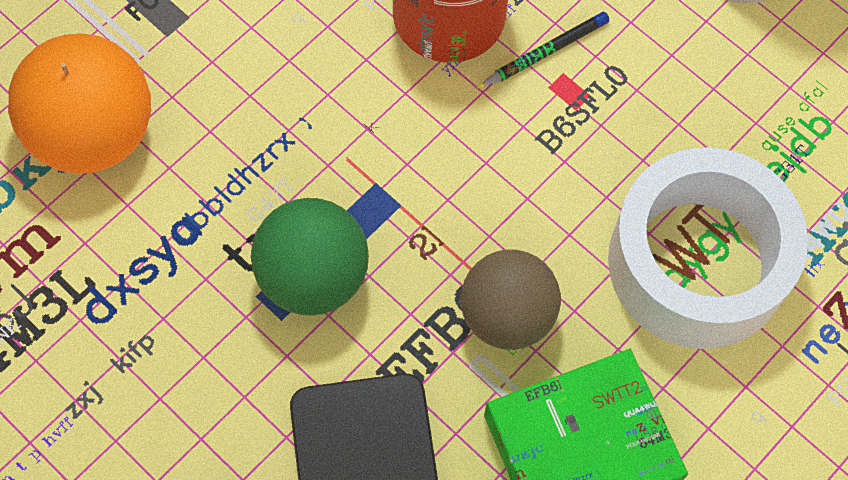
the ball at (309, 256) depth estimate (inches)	32
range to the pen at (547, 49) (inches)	36
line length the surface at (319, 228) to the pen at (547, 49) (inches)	8
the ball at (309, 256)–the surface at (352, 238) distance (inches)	1
